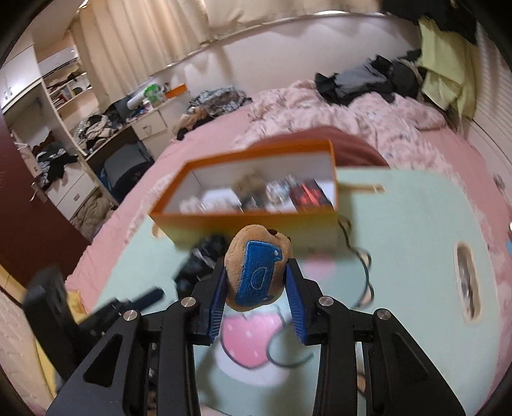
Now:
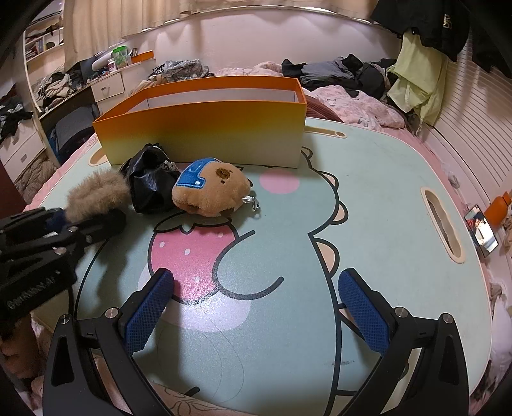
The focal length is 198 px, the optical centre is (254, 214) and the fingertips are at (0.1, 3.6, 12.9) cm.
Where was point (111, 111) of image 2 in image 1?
[164, 197]
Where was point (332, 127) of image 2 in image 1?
[371, 179]
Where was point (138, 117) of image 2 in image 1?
[193, 216]
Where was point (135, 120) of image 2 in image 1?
[191, 217]
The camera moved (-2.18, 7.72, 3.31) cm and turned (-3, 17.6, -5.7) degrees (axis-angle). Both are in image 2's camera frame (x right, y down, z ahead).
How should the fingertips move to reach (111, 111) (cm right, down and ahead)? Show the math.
In image 1: (164, 197)
Lens distortion: too large to triangulate
Depth ≈ 18.1 cm
Right of the camera ≈ -18.8 cm
Down from the camera ≈ -13.6 cm
Offset = (right, down, depth) − fingertips = (-18.8, -13.6, 18.1) − (0.1, 3.6, 12.9) = (-18.9, -17.2, 5.2) cm
Would the fingertips close on that exact spot? no
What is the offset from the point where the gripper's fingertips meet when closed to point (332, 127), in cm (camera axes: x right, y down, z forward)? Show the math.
In image 1: (371, 179)
Lens distortion: too large to triangulate
Depth ≈ 25.8 cm
Right of the camera ≈ 11.6 cm
Down from the camera ≈ -13.0 cm
Offset = (right, down, depth) − fingertips = (11.6, -13.0, 25.8) − (0.1, 3.6, 12.9) = (11.5, -16.6, 12.9) cm
Would the fingertips close on that exact spot? no
